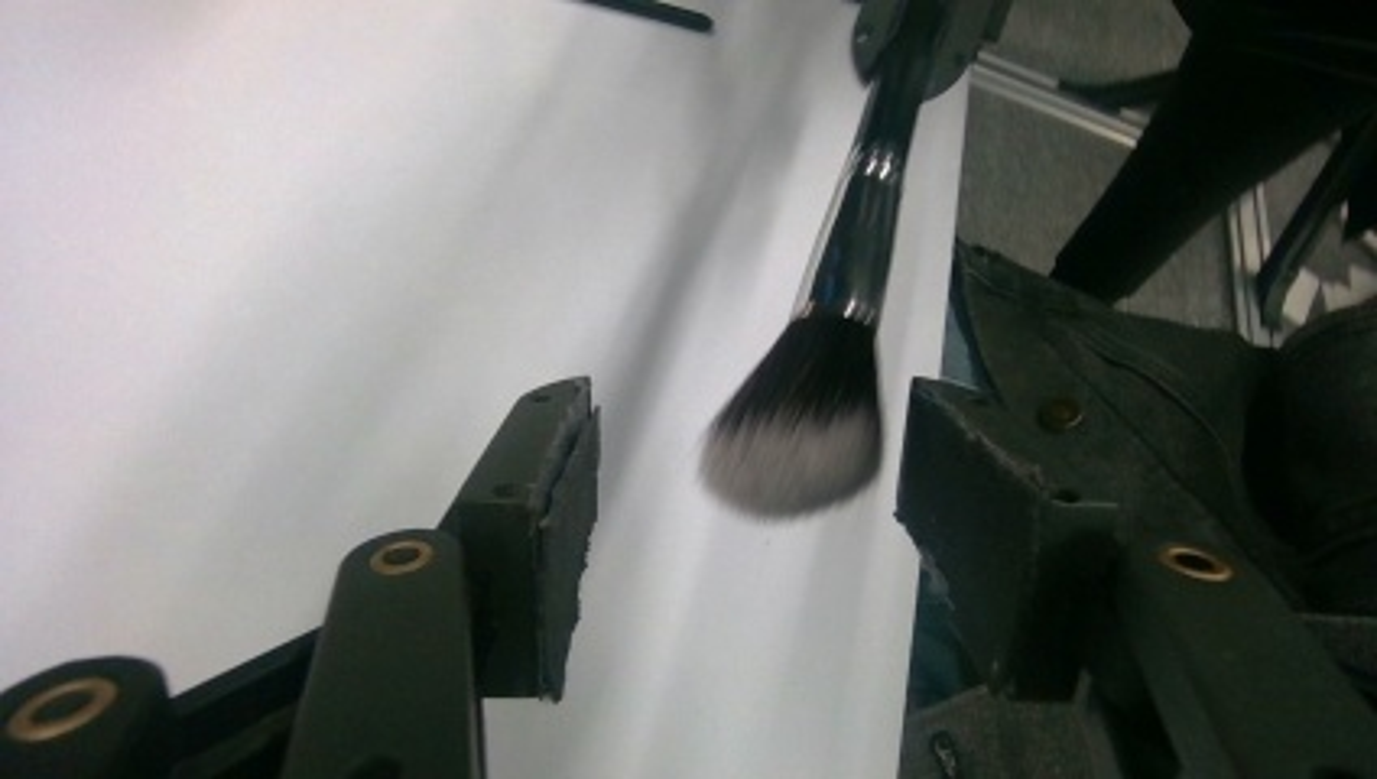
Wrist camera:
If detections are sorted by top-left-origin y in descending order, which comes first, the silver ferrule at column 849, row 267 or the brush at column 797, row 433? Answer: the brush
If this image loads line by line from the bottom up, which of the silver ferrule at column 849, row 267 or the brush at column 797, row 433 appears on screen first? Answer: the brush
